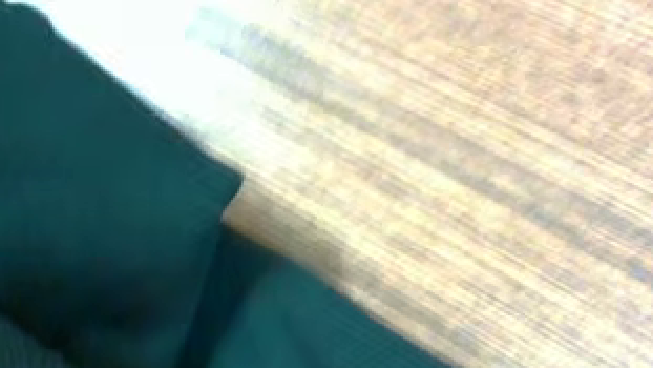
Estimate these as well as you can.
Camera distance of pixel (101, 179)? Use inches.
The range from the camera to pixel (101, 179) is 6.3 in.
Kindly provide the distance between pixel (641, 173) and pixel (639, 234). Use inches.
The segment joining pixel (641, 173) and pixel (639, 234) has a length of 0.7 in.
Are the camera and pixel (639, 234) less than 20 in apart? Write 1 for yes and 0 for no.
1
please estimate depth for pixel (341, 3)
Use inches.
From the lens, pixel (341, 3) is about 8.5 in away.
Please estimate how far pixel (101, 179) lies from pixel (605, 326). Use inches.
The straight-line distance between pixel (101, 179) and pixel (605, 326) is 5.3 in.
